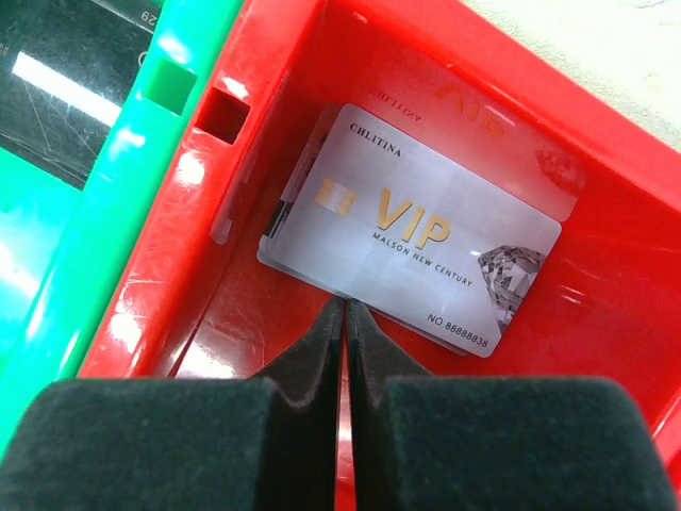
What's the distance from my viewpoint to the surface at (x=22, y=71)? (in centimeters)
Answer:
About 12.3 cm
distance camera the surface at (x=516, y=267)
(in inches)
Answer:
About 5.7 in
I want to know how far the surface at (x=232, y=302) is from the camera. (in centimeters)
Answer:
About 14.7 cm
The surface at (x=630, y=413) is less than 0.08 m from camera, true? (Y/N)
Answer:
Y
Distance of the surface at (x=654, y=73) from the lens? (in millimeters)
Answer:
About 155 mm
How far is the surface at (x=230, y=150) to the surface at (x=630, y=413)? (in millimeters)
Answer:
About 62 mm
